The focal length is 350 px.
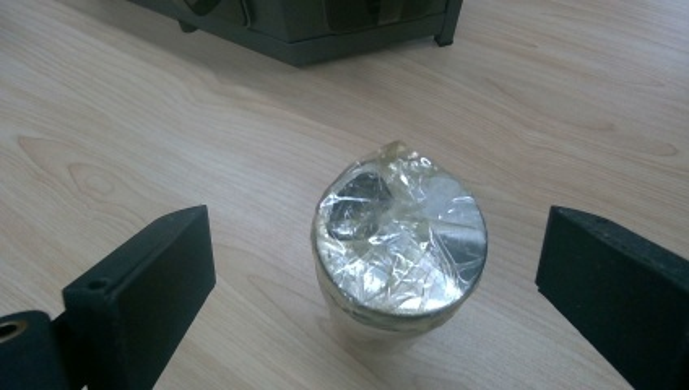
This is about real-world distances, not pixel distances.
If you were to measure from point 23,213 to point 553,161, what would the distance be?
358 mm

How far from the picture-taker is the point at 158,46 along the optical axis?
1.019ft

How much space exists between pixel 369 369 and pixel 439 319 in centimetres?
10.1

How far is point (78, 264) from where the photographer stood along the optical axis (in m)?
0.216

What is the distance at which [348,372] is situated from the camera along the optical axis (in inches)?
7.12

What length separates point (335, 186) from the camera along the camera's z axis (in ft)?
0.365

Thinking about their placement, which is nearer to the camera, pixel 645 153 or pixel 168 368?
pixel 168 368

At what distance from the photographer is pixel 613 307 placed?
2.81 inches

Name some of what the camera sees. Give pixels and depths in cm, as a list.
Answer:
- crinkled shiny lid [397, 244]: 10.3 cm

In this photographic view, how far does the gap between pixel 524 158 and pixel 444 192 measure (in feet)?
0.529

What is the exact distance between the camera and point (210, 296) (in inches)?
7.96

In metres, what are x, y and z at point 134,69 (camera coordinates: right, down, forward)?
(-0.178, -0.107, 0.298)

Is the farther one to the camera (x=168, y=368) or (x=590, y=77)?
(x=590, y=77)

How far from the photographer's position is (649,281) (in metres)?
0.064

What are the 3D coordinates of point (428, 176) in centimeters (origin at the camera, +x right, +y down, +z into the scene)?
(2.7, -0.6, 11.3)

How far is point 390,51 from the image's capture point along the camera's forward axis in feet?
0.976

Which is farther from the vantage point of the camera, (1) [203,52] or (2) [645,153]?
(1) [203,52]

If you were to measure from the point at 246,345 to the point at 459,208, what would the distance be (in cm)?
14.1
